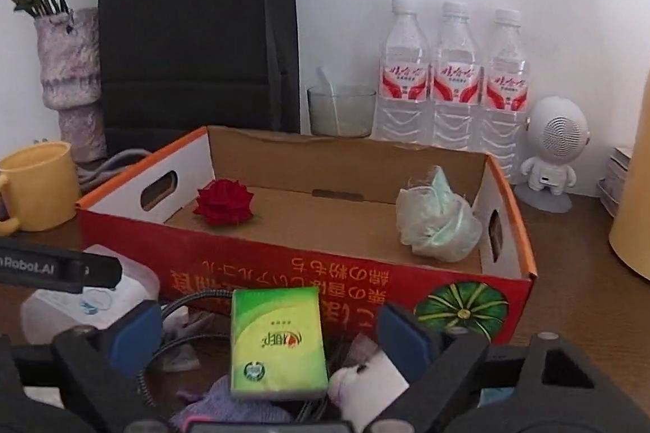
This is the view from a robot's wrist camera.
Is the gripper opening of 2 cm too narrow to fit around the green tissue pack seen at [277, 335]? Answer in JSON.

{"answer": true}

What depth direction, closer to the camera or farther from it, takes the red cardboard box seen at [321, 228] to the green tissue pack seen at [277, 335]? Answer in JSON.

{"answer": "closer"}

Relative to the photo, should the red cardboard box seen at [321, 228] be pushed down or up so it arrives at the green tissue pack seen at [277, 335]? Answer in JSON.

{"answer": "down"}

